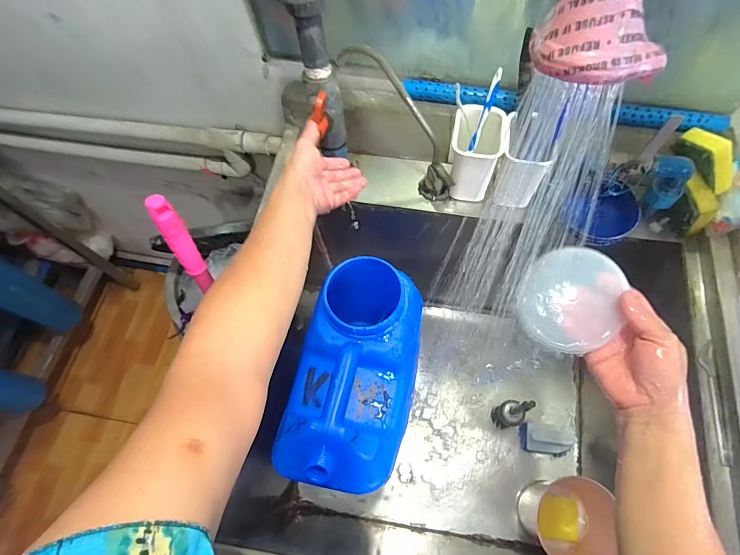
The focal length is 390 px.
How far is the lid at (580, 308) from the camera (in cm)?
39.7
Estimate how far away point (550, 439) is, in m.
0.816
